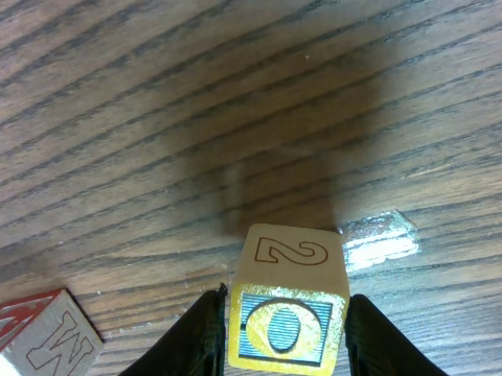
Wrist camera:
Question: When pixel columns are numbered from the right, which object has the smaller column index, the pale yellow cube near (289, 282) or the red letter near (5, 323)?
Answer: The pale yellow cube.

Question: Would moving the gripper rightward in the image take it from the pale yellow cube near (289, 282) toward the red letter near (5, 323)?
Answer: No.

